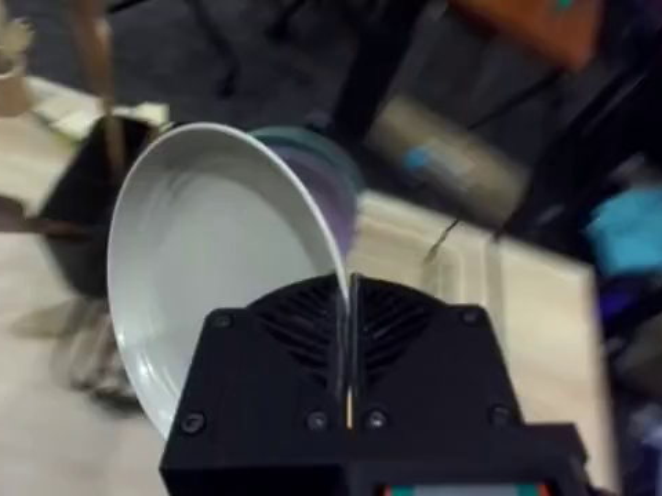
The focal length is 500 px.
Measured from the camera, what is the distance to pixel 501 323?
2.207 feet

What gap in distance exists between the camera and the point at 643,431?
1464 millimetres

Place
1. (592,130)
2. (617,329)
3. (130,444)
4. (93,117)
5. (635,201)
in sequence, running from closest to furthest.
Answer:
1. (130,444)
2. (93,117)
3. (617,329)
4. (635,201)
5. (592,130)

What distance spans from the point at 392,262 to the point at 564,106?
2581mm

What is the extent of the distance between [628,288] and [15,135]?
180.6cm

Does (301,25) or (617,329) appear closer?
(617,329)

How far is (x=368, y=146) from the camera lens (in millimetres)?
2137

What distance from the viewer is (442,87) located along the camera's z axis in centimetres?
259.2

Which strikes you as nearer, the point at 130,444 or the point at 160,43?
the point at 130,444

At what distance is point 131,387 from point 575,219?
1994 millimetres

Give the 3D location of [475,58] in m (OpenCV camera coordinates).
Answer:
(0.806, -1.062, 2.790)

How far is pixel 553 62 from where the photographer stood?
4.754ft

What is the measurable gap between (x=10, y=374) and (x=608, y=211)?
6.060 feet

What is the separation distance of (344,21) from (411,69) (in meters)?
0.438

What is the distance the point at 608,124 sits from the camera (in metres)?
2.215

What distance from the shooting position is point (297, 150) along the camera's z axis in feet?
1.623

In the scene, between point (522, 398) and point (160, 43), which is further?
point (160, 43)

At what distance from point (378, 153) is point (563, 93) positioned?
1412 mm

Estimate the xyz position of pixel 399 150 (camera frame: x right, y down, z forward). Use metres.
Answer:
(0.290, -0.413, 2.131)

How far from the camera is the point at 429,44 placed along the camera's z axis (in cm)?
278.0

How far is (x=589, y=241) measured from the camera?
6.710ft

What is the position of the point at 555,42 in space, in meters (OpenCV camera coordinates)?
(0.640, -0.589, 1.418)

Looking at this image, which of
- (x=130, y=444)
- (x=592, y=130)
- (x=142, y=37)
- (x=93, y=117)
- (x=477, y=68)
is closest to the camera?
(x=130, y=444)
